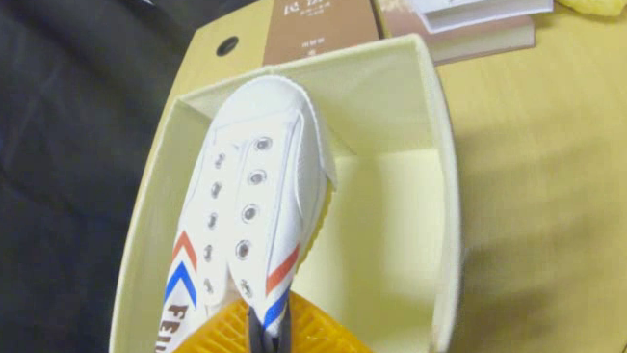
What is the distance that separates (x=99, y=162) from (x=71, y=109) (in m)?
0.158

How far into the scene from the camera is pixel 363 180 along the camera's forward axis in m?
0.288

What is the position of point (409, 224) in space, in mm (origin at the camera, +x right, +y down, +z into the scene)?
(82, 46, 256)

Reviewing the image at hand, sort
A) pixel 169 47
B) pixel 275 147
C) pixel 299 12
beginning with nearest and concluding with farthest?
pixel 275 147
pixel 299 12
pixel 169 47

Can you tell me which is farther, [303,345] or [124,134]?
[124,134]

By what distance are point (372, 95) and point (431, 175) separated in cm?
10.0

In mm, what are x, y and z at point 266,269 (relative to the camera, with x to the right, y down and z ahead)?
(-18, 41, 117)

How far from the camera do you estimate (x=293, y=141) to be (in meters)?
0.134

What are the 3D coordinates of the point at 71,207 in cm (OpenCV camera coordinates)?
(-51.0, 7.9, 52.7)

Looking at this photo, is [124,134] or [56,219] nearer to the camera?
[56,219]

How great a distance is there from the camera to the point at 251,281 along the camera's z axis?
0.387ft

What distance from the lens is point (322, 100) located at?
0.218m

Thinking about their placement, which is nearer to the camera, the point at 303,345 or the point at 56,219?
the point at 303,345

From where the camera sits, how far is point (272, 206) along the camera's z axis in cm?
12.5

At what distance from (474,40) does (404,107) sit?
6.06 inches

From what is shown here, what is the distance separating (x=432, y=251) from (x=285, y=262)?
0.166 m

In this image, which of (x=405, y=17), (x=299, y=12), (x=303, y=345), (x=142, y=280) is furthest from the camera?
(x=299, y=12)

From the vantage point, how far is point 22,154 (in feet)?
1.434

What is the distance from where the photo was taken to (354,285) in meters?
0.262

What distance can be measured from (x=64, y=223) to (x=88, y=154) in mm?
186

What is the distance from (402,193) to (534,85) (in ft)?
0.623

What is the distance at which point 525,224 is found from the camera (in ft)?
0.714

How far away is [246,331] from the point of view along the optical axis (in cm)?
10.4
